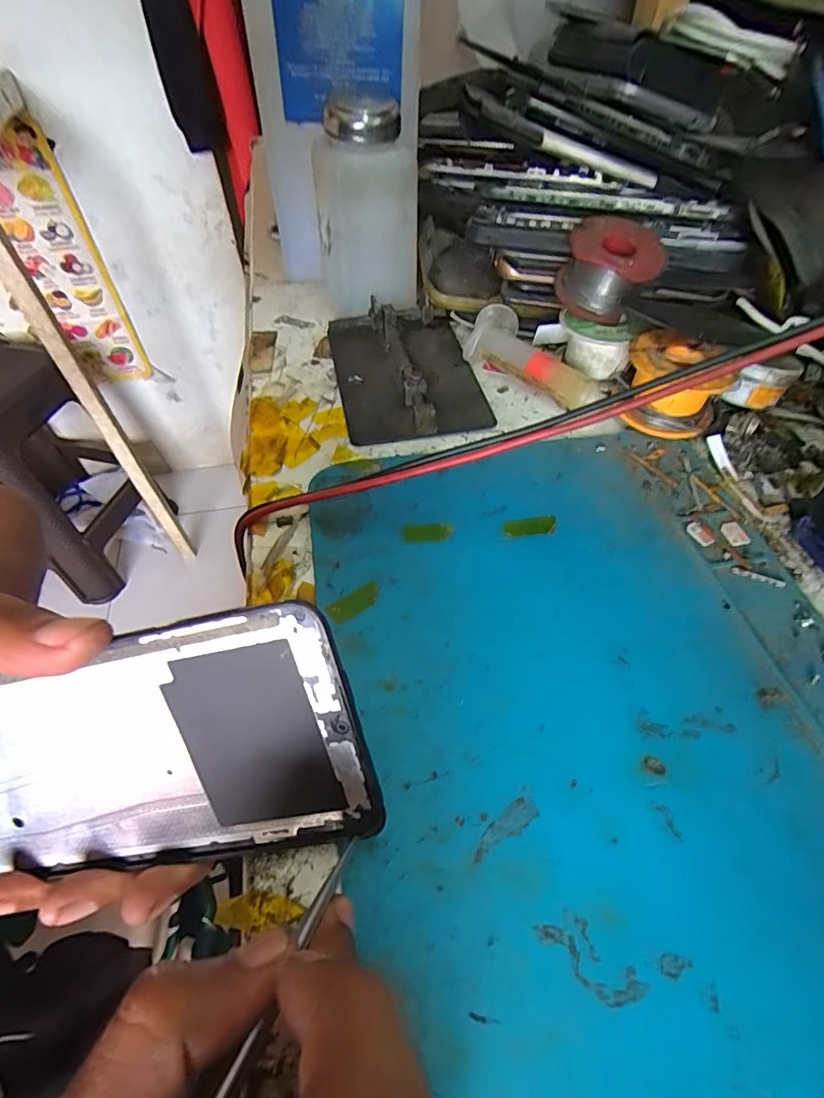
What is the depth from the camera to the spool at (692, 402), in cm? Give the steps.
Opposite edges: (631, 377), (736, 377)
True size parallel to the image plane ≈ 5.4 cm
Size in pixels = 736 - 631 = 105 px
Focal length ≈ 490 px
Depth = focal length × true size / size in pixels = 490 × 5.4 / 105 = 25.2 cm
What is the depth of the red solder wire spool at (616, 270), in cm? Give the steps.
Opposite edges: (629, 219), (592, 321)
True size parallel to the image plane ≈ 6.0 cm
Size in pixels = √((629 - 592)² + (321 - 219)²) = 109 px
Depth = focal length × true size / size in pixels = 490 × 6.0 / 109 = 27.0 cm
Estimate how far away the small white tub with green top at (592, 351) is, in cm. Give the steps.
Opposite edges: (562, 332), (634, 332)
True size parallel to the image plane ≈ 4.1 cm
Size in pixels = 634 - 562 = 72 px
Depth = focal length × true size / size in pixels = 490 × 4.1 / 72 = 27.9 cm
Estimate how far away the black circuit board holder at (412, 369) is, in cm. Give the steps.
Opposite edges: (338, 392), (470, 364)
True size parallel to the image plane ≈ 7.8 cm
Size in pixels = √((470 - 338)² + (392 - 364)²) = 135 px
Depth = focal length × true size / size in pixels = 490 × 7.8 / 135 = 28.3 cm
